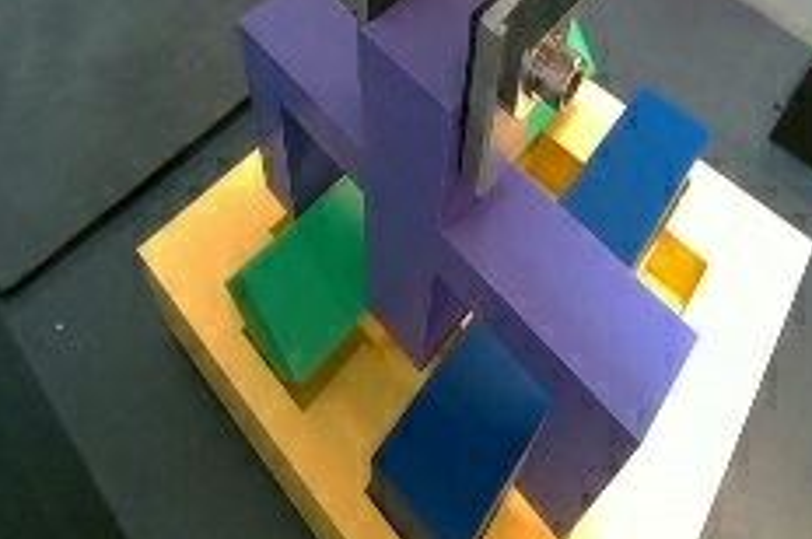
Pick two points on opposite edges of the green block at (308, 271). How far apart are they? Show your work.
Real span ≈ 4.2 cm
Edges: (277, 236), (354, 322)
Span in pixels = √((354 − 277)² + (322 − 236)²) = 115 px
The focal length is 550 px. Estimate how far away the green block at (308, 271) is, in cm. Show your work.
Distance = focal length × real span ÷ span in pixels = 550 × 4.2 ÷ 115 = 20.1 cm
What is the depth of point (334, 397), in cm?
21.8
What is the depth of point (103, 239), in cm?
31.4
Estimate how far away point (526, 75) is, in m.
0.114
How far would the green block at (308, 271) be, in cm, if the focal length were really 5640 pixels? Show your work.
Distance = focal length × real span ÷ span in pixels = 5640 × 4.2 ÷ 115 = 206.0 cm
